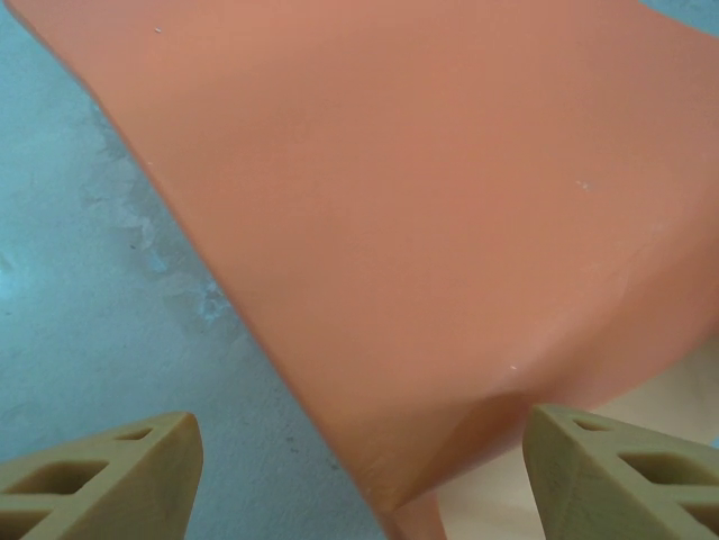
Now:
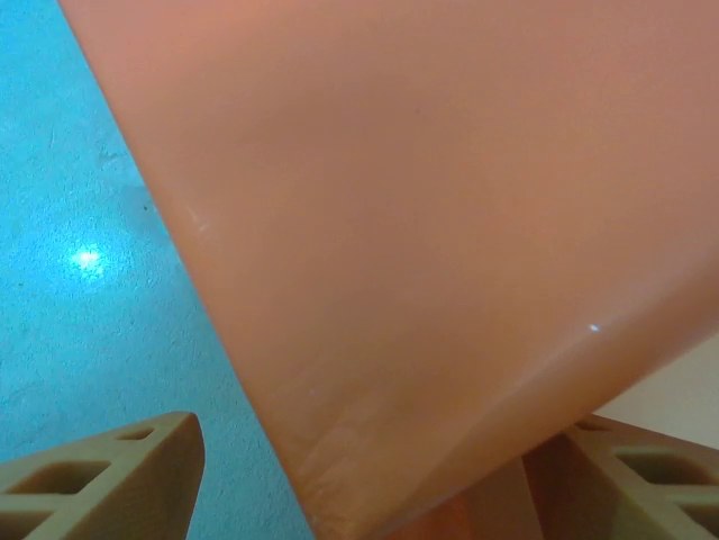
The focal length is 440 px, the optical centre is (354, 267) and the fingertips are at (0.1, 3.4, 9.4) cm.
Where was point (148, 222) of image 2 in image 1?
[136, 260]
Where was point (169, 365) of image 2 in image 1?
[161, 381]
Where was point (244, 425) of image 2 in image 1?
[231, 427]
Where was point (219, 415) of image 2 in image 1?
[209, 420]
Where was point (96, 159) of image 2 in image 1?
[80, 201]
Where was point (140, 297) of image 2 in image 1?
[132, 325]
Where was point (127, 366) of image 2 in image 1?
[121, 383]
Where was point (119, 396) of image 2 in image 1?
[114, 409]
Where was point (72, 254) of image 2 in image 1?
[61, 286]
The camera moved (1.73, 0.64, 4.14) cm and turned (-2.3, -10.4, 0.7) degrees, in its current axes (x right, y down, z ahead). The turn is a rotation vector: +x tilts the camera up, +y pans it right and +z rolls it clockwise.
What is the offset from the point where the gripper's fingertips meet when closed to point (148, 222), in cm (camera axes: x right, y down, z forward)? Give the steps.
Match in image 1: (136, 260)
Lens distortion: small
Corrected for the turn = (136, 260) rotated by (2.3, 10.4, -0.7) degrees = (228, 245)
Shift in x = 228 - 148 = 80 px
Pixels from centre = 228 - 354 = -126 px
Depth = (focal length · move right - pixels from centre · move ahead) / shift = (440 · 1.73 - (-126) · 4.14) / 80 = (761.2 - (-521.64)) / 80 = 1282.84 / 80 = 16.0 cm
Right of the camera = (x - centre x) · depth / focal length = (148 - 354) · 16.0 / 440 = -7.5 cm
Down from the camera = (y - centre y) · depth / focal length = (222 - 267) · 16.0 / 440 = -1.6 cm
From the fingertips = (right, down, depth) - fingertips = (-7.5, -1.6, 16.0) - (0.1, 3.4, 9.4) = (-7.6, -5.0, 6.6) cm
Is that point where the fingertips would close? no
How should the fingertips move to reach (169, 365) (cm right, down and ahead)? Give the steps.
Match in image 1: (161, 381)
Lens distortion: small
Corrected for the turn = (161, 381) rotated by (2.3, 10.4, -0.7) degrees = (253, 358)
Shift in x = 253 - 169 = 84 px
Pixels from centre = 253 - 354 = -101 px
Depth = (focal length · move right - pixels from centre · move ahead) / shift = (440 · 1.73 - (-101) · 4.14) / 84 = (761.2 - (-418.14)) / 84 = 1179.34 / 84 = 14.0 cm
Right of the camera = (x - centre x) · depth / focal length = (169 - 354) · 14.0 / 440 = -5.9 cm
Down from the camera = (y - centre y) · depth / focal length = (365 - 267) · 14.0 / 440 = 3.1 cm
From the fingertips = (right, down, depth) - fingertips = (-5.9, 3.1, 14.0) - (0.1, 3.4, 9.4) = (-6.0, -0.3, 4.6) cm
Is that point where the fingertips would close? no
